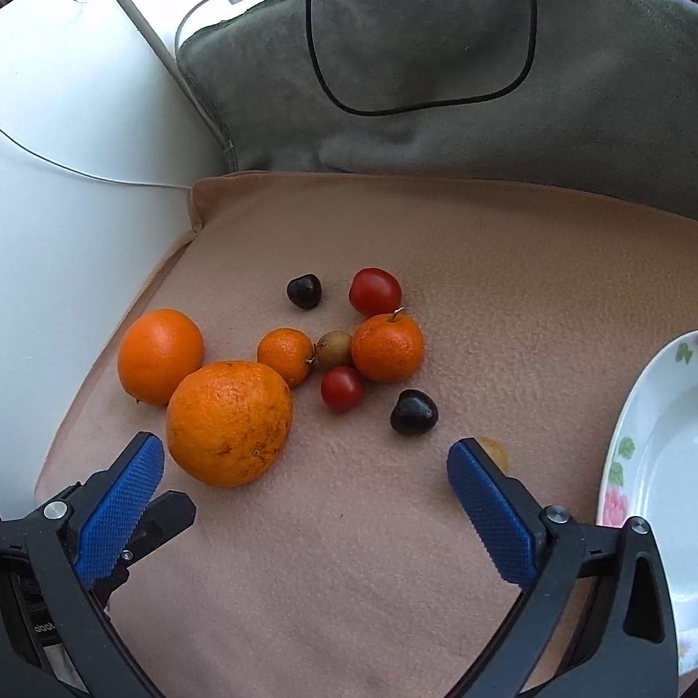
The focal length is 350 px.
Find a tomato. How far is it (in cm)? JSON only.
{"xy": [376, 293], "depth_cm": 21.1}
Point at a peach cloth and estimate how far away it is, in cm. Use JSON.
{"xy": [338, 585], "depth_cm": 14.3}
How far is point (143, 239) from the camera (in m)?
0.35
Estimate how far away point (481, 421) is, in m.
0.16
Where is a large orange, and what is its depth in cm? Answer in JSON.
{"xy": [229, 417], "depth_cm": 16.0}
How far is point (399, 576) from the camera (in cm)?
13.4
